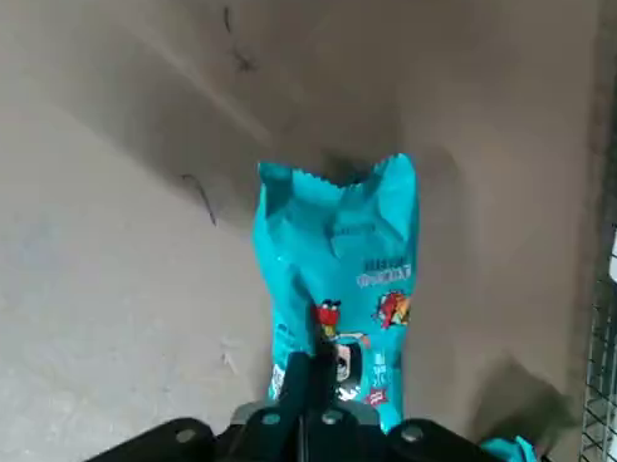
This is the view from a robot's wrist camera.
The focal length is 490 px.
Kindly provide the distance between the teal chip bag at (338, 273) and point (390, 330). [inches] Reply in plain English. distance from the teal chip bag at (338, 273) to point (390, 330) is roughly 1.0 inches
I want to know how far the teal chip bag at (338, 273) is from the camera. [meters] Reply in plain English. The camera sees the teal chip bag at (338, 273) at a depth of 0.144 meters.
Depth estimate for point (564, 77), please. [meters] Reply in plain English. Point (564, 77) is at a depth of 0.184 meters.
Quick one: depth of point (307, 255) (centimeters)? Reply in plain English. In this image, the depth of point (307, 255) is roughly 14.3 centimeters.
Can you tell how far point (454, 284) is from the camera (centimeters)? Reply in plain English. Point (454, 284) lies at roughly 20.1 centimeters from the camera.
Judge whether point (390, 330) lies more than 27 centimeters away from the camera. no
